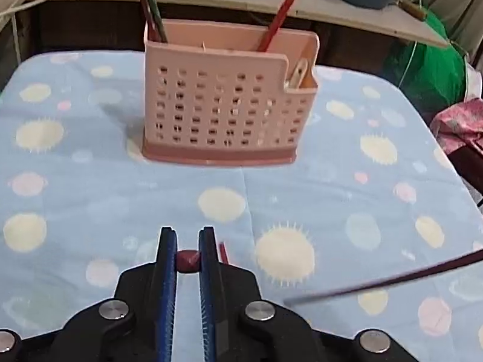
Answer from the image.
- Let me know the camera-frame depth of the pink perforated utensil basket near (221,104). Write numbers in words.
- thirty-eight centimetres
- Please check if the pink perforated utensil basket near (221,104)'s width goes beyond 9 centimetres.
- yes
